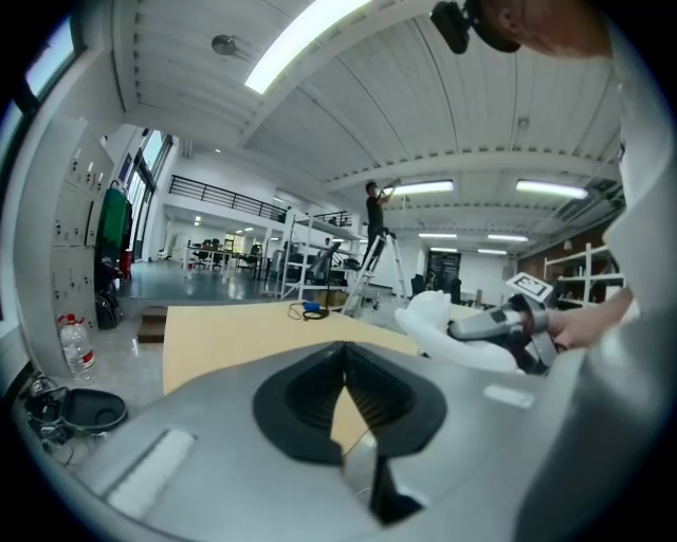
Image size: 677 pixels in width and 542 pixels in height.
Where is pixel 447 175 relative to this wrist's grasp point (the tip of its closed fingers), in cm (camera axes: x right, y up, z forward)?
(181.0, 155.7, 207.5)

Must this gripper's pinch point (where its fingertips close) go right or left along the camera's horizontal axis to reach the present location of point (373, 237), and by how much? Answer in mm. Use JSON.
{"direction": "right", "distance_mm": 545}

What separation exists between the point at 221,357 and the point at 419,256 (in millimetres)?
6360

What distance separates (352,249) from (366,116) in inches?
120.73

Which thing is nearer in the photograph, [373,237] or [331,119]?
[331,119]

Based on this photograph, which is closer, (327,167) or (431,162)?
(431,162)

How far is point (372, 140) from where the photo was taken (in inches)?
72.87

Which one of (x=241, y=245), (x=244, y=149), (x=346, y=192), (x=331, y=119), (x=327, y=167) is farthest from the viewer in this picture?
(x=241, y=245)

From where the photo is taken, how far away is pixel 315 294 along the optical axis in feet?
10.112

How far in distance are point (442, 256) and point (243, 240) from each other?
821.8cm

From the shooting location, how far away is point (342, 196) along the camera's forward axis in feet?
12.316

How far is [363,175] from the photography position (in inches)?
102.52

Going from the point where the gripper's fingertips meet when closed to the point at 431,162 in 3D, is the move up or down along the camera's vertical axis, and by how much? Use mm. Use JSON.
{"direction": "up", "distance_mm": 1524}

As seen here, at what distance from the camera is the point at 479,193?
234.8cm

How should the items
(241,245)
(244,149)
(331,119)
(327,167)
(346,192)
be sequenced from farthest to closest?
(241,245) > (346,192) > (327,167) > (244,149) > (331,119)

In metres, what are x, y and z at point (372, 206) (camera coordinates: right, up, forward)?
(0.540, 0.949, 2.523)

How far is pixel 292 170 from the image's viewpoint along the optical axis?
2821 millimetres

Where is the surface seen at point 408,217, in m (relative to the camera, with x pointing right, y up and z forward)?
(2.033, 1.385, 4.412)

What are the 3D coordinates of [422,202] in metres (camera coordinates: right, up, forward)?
(1.949, 1.457, 3.395)

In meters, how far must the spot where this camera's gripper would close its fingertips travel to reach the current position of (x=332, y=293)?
3.142

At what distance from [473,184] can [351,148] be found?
2.228 m

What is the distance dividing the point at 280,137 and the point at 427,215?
3.940 meters

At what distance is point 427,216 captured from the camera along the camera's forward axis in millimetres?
4069

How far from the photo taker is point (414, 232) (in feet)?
17.510

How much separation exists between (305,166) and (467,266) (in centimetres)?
646.5

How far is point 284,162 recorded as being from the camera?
2600 millimetres

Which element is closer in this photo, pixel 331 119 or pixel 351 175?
pixel 331 119
